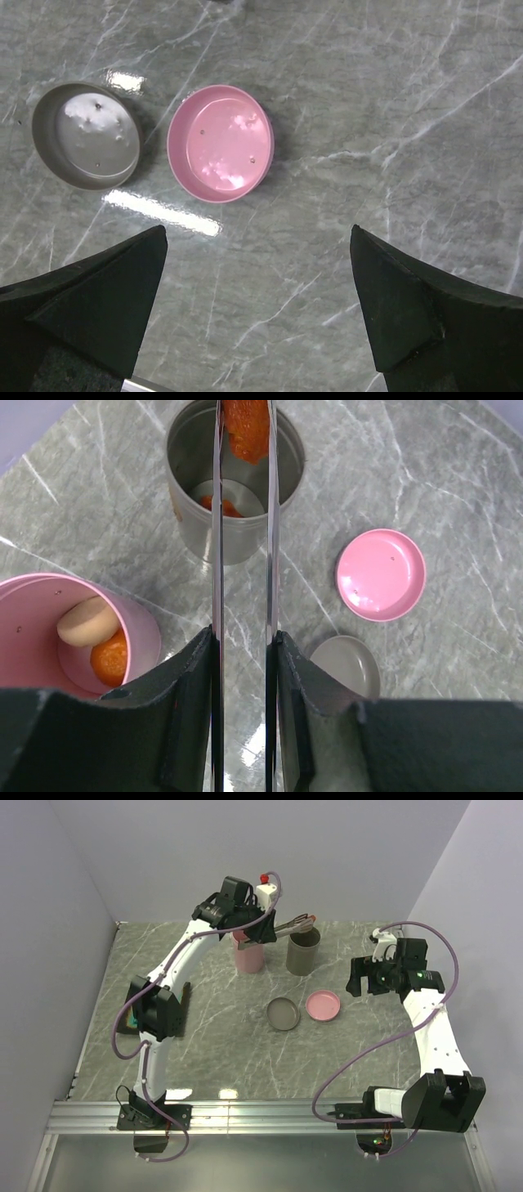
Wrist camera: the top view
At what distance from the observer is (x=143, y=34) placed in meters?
0.34

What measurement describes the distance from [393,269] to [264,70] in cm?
27.4

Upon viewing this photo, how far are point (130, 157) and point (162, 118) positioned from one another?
0.06 metres

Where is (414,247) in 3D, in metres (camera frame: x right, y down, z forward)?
(0.147, 0.054, 0.320)

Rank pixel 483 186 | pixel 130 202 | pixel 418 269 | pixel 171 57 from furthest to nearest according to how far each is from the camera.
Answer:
pixel 130 202, pixel 171 57, pixel 483 186, pixel 418 269

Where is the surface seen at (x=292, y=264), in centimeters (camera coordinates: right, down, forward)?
(2.7, 7.5, 34.0)

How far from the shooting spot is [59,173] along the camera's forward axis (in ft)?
1.12

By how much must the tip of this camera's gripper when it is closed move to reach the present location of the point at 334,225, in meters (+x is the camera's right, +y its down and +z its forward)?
(0.074, 0.013, 0.180)

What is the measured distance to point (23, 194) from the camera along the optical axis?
38.0cm

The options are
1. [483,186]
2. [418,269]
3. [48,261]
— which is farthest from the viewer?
[48,261]

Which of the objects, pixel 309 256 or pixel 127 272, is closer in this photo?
pixel 127 272

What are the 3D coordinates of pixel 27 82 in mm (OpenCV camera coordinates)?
(-276, -129, 364)

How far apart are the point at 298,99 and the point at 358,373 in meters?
0.30

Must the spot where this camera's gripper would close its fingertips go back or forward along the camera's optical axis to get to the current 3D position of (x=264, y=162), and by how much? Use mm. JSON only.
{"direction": "forward", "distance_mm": 164}

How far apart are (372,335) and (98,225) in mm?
344

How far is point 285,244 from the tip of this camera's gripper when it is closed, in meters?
0.19

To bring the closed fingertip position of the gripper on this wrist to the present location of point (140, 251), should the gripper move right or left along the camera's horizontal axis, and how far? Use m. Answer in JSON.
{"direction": "left", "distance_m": 0.042}

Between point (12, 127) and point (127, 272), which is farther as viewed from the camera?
point (12, 127)

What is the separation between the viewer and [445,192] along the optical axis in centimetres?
31.0

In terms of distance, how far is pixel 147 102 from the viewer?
0.34 meters

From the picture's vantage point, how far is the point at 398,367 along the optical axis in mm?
92

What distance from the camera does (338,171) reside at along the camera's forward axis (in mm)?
323

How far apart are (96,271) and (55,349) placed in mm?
23

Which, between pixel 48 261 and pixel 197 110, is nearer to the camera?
pixel 197 110

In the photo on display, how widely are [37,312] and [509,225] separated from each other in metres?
0.37

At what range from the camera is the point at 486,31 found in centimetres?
29.1

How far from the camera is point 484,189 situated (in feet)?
1.00
